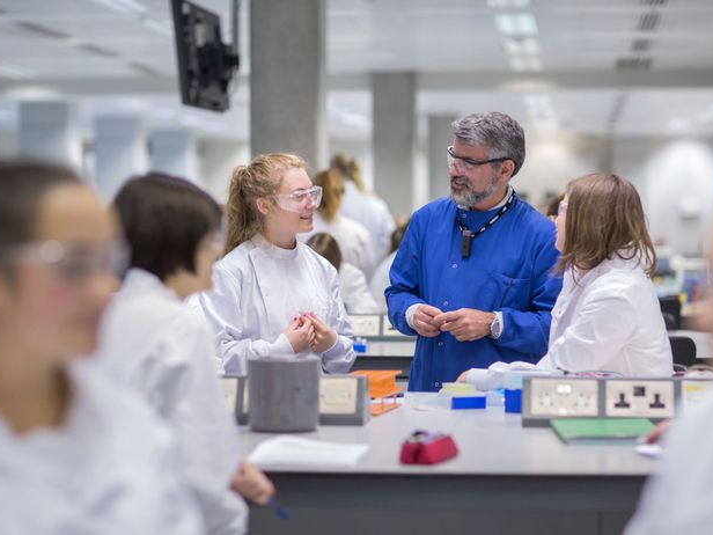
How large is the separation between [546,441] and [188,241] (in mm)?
1119

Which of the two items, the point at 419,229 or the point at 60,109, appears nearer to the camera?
the point at 419,229

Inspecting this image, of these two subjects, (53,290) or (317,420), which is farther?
(317,420)

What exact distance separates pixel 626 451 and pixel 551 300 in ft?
4.37

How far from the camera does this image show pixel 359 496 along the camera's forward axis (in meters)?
2.58

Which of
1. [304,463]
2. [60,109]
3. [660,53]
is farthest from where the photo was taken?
[60,109]

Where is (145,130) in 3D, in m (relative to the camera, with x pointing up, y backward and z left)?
(3.00, -24.65, 4.62)

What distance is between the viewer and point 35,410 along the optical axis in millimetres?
1579

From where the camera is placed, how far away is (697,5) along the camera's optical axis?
11680 millimetres

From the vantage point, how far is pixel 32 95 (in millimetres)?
17795

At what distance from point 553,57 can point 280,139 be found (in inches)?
311

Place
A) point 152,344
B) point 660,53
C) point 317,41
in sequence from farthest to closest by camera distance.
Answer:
point 660,53 > point 317,41 > point 152,344

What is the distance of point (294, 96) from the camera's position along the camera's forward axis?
28.1 ft

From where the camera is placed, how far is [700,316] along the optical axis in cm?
182

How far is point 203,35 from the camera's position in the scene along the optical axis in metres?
8.36

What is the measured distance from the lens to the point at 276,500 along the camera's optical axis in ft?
8.53

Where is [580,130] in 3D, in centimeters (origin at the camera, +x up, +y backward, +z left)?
(332, -2717, -541)

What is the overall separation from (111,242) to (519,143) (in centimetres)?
265

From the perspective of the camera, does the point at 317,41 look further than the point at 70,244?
Yes

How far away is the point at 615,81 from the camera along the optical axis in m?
16.7

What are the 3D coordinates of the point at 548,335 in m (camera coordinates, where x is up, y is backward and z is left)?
(-0.24, -3.91, -0.67)

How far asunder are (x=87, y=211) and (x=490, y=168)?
2574 mm

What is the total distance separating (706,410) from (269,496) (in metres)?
0.98
